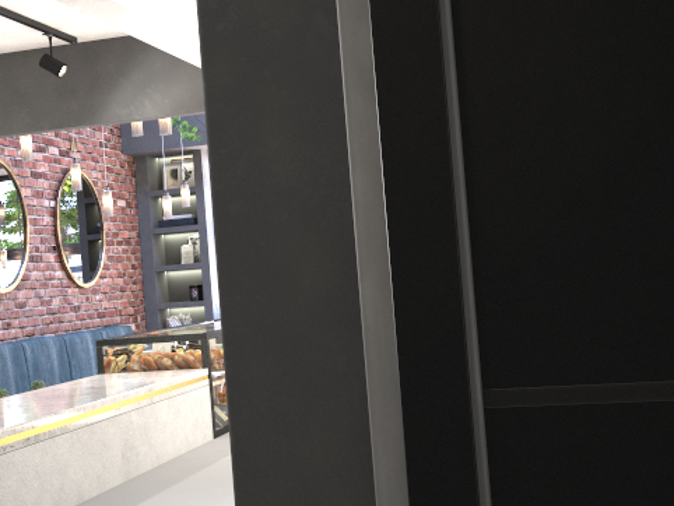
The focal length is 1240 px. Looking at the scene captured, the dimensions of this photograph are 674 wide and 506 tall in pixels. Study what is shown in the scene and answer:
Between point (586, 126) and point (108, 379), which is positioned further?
point (108, 379)

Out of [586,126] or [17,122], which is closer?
[586,126]

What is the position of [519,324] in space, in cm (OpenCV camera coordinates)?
(14, 6, 100)

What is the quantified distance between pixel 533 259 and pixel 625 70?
0.53 feet

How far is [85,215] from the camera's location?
12324 mm

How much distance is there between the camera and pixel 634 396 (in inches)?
38.5

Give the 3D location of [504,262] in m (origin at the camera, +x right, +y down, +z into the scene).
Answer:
(0.13, 0.01, 1.00)

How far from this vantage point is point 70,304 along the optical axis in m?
11.8

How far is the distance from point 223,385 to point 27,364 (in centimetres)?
546

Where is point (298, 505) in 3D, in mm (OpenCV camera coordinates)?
(-33, 213, 1049)

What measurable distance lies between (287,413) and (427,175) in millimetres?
234

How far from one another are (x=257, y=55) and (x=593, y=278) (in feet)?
1.09

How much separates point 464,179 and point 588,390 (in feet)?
0.62

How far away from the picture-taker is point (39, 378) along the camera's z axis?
34.7ft

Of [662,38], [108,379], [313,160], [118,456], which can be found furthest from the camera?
[108,379]

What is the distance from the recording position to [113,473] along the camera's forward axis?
4.13 m

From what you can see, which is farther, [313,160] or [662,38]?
[313,160]

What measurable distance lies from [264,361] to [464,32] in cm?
32

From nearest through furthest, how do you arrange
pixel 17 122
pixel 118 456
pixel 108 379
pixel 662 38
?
1. pixel 662 38
2. pixel 118 456
3. pixel 108 379
4. pixel 17 122

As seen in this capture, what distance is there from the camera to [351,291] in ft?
3.41

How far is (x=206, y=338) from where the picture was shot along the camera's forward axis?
17.2ft

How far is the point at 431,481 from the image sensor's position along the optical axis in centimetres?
99

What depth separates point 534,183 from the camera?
99cm
